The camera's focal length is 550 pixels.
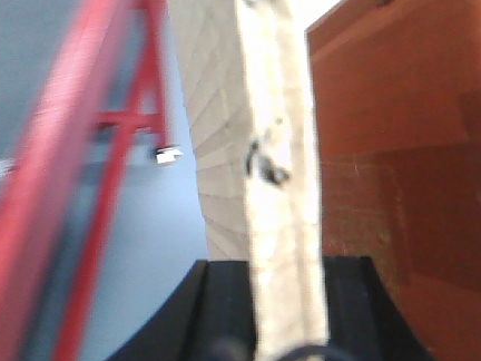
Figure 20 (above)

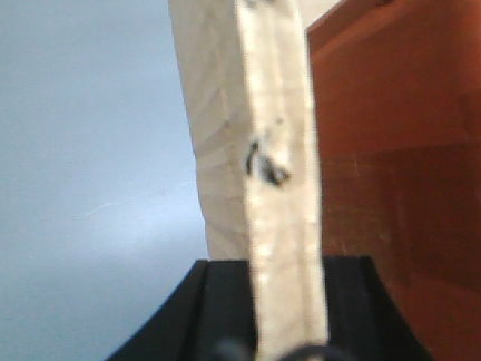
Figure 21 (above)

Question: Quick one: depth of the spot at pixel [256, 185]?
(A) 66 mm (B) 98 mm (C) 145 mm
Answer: B

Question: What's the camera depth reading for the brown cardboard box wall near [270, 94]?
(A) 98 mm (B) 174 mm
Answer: A

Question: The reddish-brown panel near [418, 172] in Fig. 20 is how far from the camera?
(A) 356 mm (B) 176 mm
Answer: B

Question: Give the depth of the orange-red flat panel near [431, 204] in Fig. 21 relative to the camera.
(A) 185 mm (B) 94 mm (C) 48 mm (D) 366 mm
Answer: A

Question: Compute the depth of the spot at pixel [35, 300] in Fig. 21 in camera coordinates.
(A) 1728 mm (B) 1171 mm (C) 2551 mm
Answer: B

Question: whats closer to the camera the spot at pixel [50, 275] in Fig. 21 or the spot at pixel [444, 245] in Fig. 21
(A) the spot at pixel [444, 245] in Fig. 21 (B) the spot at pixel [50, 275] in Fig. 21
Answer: A

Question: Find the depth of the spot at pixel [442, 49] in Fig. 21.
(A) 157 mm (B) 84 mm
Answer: A

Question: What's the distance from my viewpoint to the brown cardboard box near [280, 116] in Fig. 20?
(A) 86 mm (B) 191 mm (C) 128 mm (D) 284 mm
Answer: A

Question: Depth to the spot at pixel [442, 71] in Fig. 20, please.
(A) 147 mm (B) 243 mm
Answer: A

